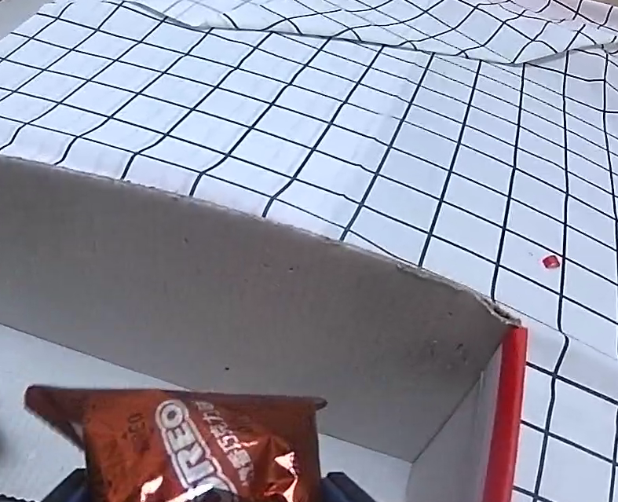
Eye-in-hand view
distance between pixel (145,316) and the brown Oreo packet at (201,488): 13.1cm
